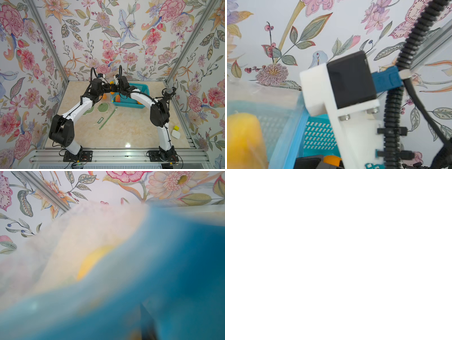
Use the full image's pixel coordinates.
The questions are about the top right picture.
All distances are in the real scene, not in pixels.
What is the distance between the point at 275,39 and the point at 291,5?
0.242 feet

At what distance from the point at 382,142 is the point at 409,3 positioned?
1.638 ft

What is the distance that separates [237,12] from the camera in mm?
330

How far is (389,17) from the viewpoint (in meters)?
0.563

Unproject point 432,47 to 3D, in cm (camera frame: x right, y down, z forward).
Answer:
(27.5, -10.0, 75.3)

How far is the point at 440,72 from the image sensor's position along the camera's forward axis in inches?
29.22

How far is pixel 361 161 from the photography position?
0.415 ft

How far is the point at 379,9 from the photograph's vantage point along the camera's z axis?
1.715 feet

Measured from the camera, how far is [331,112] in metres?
0.117

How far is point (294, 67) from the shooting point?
20.20 inches

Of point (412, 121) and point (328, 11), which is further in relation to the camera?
point (412, 121)

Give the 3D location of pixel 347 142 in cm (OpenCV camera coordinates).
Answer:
(0.4, 3.3, 11.8)

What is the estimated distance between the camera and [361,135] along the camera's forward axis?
0.129 m

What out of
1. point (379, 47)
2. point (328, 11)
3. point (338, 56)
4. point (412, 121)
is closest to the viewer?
point (328, 11)

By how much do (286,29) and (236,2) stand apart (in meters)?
0.117

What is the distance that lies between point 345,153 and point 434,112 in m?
0.686
